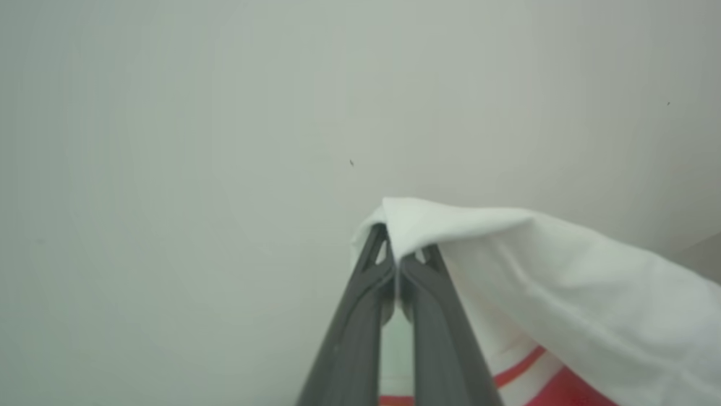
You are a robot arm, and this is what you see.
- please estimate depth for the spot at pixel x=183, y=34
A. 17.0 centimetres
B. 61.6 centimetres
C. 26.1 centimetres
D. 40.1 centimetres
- D
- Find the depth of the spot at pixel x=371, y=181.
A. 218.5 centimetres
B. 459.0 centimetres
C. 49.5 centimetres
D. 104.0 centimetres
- C
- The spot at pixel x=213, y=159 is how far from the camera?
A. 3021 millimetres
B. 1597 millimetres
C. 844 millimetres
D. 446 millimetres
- D
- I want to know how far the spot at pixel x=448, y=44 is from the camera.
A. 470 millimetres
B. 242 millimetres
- A
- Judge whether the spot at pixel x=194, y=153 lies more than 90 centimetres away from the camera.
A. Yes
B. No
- B
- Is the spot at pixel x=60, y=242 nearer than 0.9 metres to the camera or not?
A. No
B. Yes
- B
